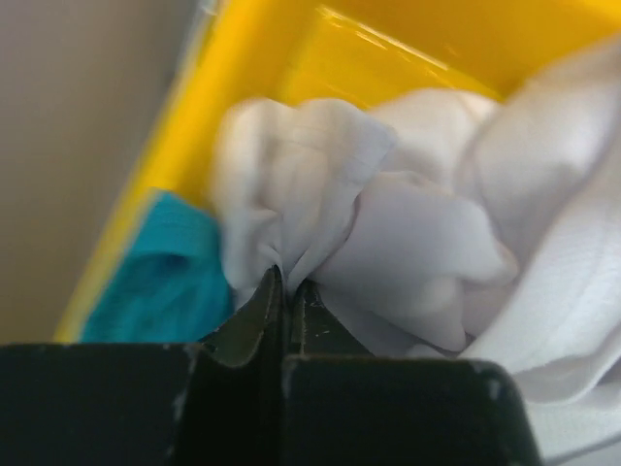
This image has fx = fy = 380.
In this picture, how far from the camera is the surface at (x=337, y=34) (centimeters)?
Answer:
roughly 17.0 cm
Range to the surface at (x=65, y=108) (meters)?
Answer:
roughly 0.160 m
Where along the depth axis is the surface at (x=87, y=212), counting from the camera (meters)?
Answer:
roughly 0.175 m
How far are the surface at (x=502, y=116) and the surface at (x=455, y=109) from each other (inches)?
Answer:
roughly 0.7 in
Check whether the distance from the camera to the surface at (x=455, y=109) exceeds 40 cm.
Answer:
no
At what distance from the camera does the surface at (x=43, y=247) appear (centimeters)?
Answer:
roughly 16.6 cm
